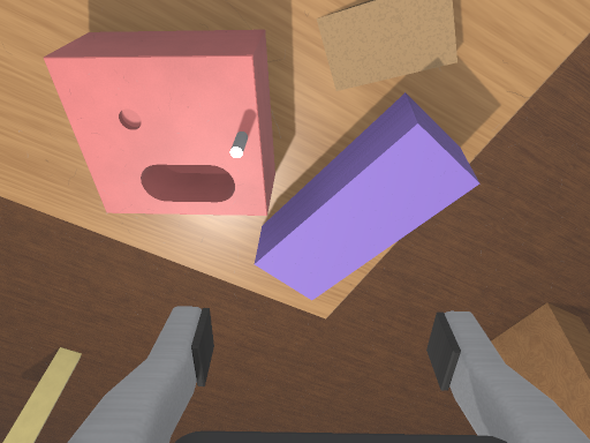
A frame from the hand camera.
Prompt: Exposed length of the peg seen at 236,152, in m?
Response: 0.019

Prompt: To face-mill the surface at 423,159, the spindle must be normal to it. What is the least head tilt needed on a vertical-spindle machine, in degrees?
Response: 0

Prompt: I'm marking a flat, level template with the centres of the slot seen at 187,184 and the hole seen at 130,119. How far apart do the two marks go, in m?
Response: 0.051

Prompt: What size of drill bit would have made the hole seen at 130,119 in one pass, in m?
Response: 0.013

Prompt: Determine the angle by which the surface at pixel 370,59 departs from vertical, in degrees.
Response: 81

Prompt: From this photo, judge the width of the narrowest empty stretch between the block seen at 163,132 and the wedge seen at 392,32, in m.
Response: 0.032

